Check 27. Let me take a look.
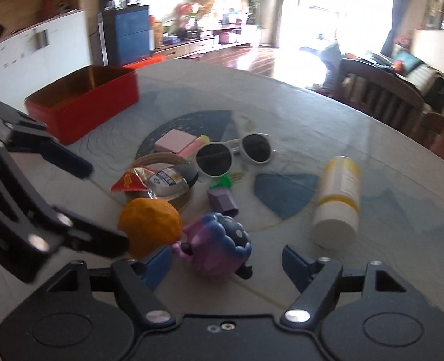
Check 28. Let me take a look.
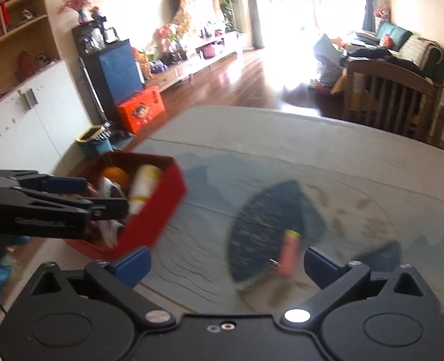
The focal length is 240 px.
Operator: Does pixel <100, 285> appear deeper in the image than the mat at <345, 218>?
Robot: No.
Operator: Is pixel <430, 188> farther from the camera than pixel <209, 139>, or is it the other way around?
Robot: Pixel <209, 139>.
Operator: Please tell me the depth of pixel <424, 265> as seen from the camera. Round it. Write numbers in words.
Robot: Twenty-two centimetres.
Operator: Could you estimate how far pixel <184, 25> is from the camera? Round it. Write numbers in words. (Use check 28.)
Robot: Two hundred eighty-two centimetres.
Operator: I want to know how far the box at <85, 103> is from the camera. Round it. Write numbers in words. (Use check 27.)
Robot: Thirty-one centimetres.
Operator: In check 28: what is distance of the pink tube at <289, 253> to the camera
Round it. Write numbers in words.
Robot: Twenty-seven centimetres.
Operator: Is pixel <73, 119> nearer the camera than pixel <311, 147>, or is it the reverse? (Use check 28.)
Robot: Pixel <311, 147>.
